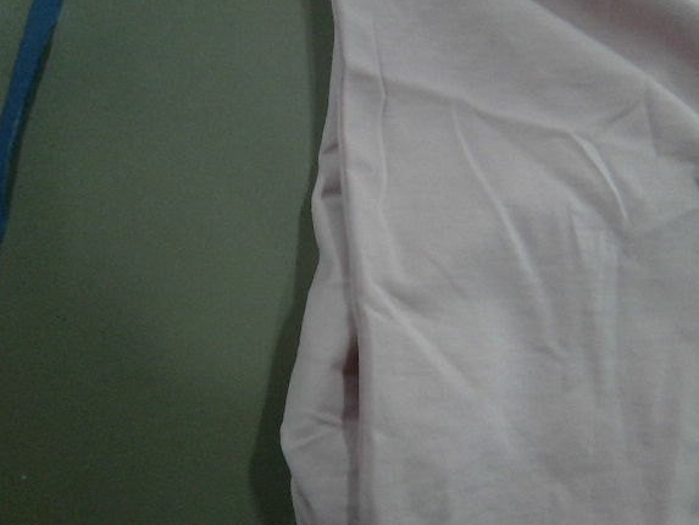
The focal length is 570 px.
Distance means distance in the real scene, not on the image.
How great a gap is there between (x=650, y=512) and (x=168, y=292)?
171mm

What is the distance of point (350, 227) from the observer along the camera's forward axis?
185 millimetres

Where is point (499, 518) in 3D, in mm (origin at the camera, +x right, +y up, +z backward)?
(47, -80, -177)

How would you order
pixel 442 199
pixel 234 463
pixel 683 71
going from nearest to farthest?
pixel 234 463, pixel 442 199, pixel 683 71

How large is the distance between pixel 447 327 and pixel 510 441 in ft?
0.13

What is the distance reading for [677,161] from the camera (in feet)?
0.69

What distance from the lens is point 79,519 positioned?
6.46 inches

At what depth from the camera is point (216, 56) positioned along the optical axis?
197 mm

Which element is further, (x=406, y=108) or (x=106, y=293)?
(x=406, y=108)

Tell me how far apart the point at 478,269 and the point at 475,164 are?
0.123 ft

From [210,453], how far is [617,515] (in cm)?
13.1

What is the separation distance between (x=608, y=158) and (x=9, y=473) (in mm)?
222

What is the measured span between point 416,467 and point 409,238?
7.2 cm

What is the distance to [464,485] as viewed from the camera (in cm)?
17.4

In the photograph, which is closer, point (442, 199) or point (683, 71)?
point (442, 199)

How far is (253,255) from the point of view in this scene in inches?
7.30

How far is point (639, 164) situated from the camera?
0.21m

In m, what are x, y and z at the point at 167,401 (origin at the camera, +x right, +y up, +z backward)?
(-0.056, -0.043, -0.173)

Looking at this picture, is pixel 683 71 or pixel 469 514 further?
pixel 683 71

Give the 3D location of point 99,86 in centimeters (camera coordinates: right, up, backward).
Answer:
(-8.4, 5.9, -19.0)

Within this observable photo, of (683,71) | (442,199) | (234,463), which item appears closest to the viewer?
(234,463)

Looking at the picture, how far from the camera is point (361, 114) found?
0.647ft

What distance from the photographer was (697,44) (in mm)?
222
